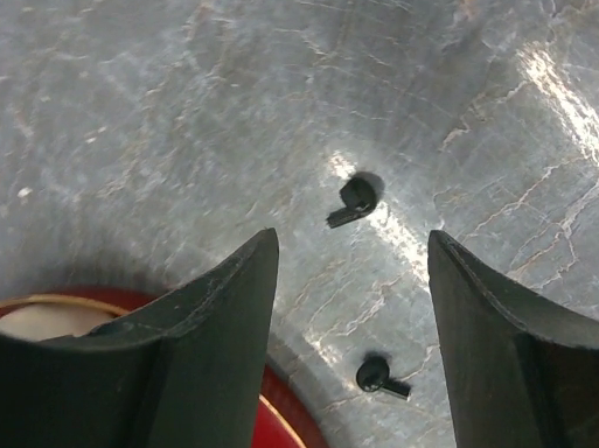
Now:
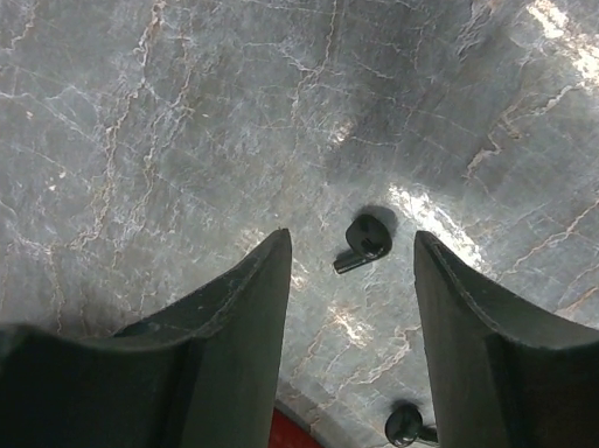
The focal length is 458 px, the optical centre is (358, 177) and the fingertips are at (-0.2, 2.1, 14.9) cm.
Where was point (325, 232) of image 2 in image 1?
[322, 192]
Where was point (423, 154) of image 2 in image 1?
[408, 129]
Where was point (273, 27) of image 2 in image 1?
[299, 17]
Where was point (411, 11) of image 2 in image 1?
[408, 13]
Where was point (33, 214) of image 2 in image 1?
[68, 163]
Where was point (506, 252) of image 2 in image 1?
[469, 217]
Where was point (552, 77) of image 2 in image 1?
[512, 73]
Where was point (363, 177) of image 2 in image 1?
[358, 146]
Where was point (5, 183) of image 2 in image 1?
[49, 134]
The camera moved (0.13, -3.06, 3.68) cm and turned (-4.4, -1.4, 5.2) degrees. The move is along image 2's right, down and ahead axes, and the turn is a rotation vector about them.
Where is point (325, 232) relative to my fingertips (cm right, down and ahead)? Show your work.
In image 1: (322, 192)
Lens distortion: small
Without the rotation = (322, 192) rotated by (4.4, 1.4, -5.2) degrees = (333, 160)
Disparity in y = 160 − 232 = -72 px
Pixels from centre = 160 − 177 = -17 px
Depth = (focal length × move down − pixels from centre × move ahead) ÷ disparity = (458 × (-3.06) − (-17) × 3.68) ÷ (-72) = (-1401.48 − (-62.56)) ÷ (-72) = -1338.92 ÷ (-72) = 18.6 cm
Right of the camera = (x − centre x) × depth ÷ focal length = (325 − 358) × 18.6 ÷ 458 = -1.3 cm
Down from the camera = (y − centre y) × depth ÷ focal length = (232 − 177) × 18.6 ÷ 458 = 2.2 cm
From the fingertips = (right, down, depth) − fingertips = (-1.3, 2.2, 18.6) − (-0.2, 2.1, 14.9) = (-1.1, 0.1, 3.7) cm
Between the fingers? no
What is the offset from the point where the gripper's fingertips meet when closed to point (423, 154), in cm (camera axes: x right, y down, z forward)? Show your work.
In image 1: (408, 129)
Lens distortion: small
Without the rotation = (408, 129) rotated by (4.4, 1.4, -5.2) degrees = (414, 88)
Disparity in y = 88 − 154 = -66 px
Pixels from centre = 88 − 177 = -89 px
Depth = (focal length × move down − pixels from centre × move ahead) ÷ disparity = (458 × (-3.06) − (-89) × 3.68) ÷ (-66) = (-1401.48 − (-327.52)) ÷ (-66) = -1073.96 ÷ (-66) = 16.3 cm
Right of the camera = (x − centre x) × depth ÷ focal length = (423 − 358) × 16.3 ÷ 458 = 2.3 cm
Down from the camera = (y − centre y) × depth ÷ focal length = (154 − 177) × 16.3 ÷ 458 = -0.8 cm
From the fingertips = (right, down, depth) − fingertips = (2.3, -0.8, 16.3) − (-0.2, 2.1, 14.9) = (2.5, -2.9, 1.4) cm
Between the fingers? no
